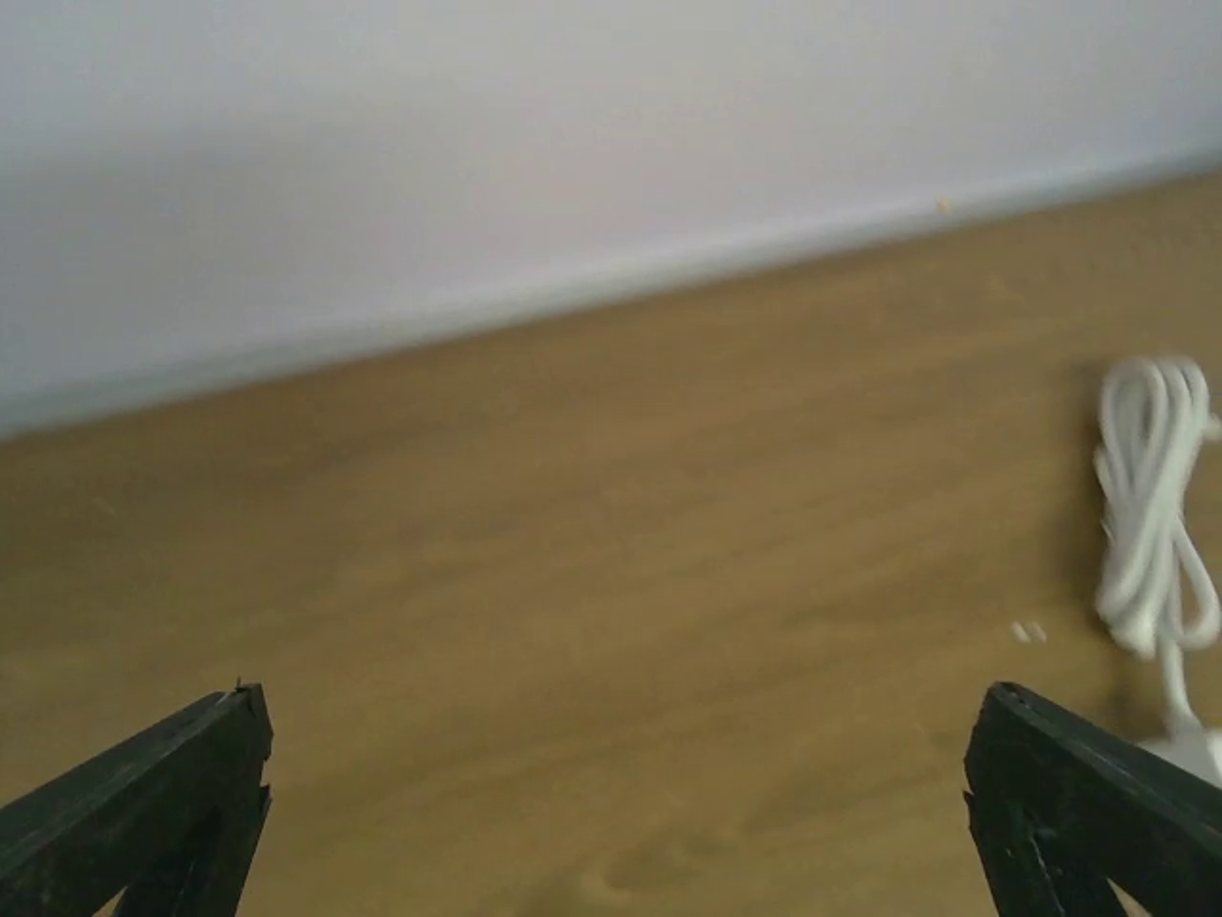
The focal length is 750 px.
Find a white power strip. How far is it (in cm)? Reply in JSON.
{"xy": [1156, 421], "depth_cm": 38.8}
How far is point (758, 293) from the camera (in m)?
0.47
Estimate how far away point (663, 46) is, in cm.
34.6
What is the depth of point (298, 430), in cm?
39.2
